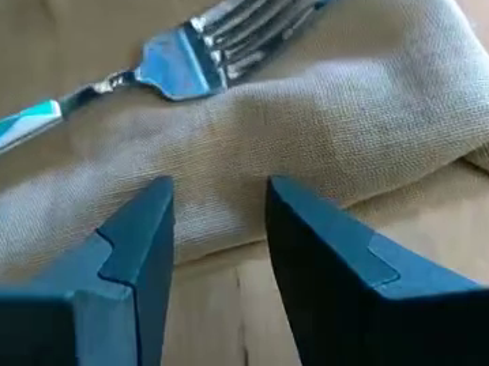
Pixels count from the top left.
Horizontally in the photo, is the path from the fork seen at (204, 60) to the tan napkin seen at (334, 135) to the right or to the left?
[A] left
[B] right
[B] right
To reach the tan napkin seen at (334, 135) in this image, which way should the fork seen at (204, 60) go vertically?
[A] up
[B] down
[B] down
